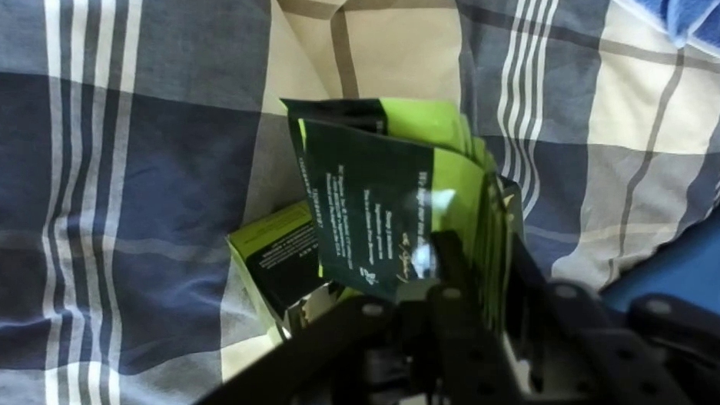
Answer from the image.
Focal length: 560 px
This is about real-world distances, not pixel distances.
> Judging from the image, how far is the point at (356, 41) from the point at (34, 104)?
15.7 cm
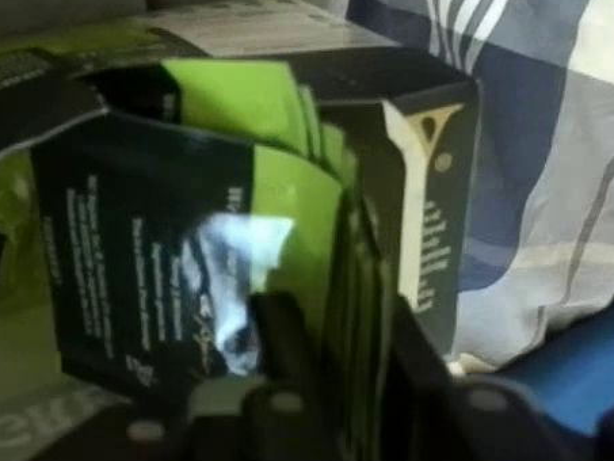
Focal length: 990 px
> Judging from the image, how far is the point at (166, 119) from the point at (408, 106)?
5.2 cm
